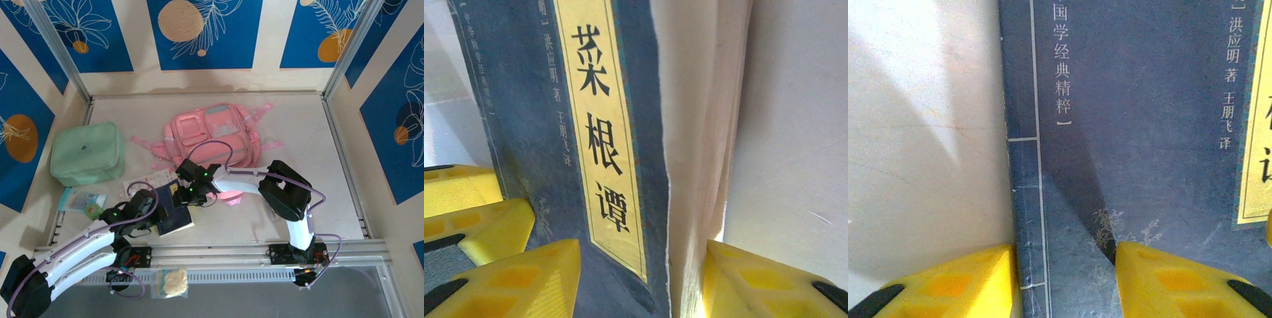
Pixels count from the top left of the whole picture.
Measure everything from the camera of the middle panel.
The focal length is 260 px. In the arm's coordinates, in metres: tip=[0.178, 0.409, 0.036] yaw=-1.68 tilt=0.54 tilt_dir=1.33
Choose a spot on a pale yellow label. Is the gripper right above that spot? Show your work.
Pale yellow label: pixel (603, 152)
Going straight down, the gripper lands at: (638, 252)
Offset right in the image ≈ -0.010 m
Offset up in the image ≈ 0.038 m
Image right, in the arm's axes = (cos(yaw), sin(yaw)) = (cos(-1.68), sin(-1.68)) = (-0.109, -0.994)
Image up, in the arm's axes = (-sin(yaw), cos(yaw)) = (0.994, -0.109)
Move = offset right × image right + offset up × image up = -0.010 × (-0.109, -0.994) + 0.038 × (0.994, -0.109) = (0.039, 0.006) m
Target = tip + move = (0.178, 0.409) + (0.039, 0.006) = (0.217, 0.415) m
Length of the move = √(0.039² + 0.006²) = 0.039 m
Lined up (within 0.02 m)? 0.039 ≥ 0.02, so no
